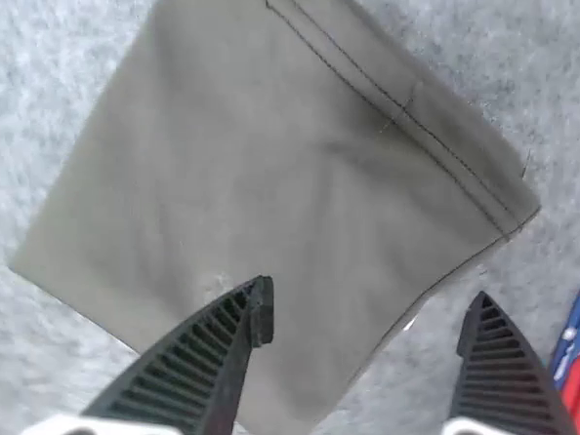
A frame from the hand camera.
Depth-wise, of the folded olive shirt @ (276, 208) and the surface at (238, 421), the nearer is the folded olive shirt @ (276, 208).
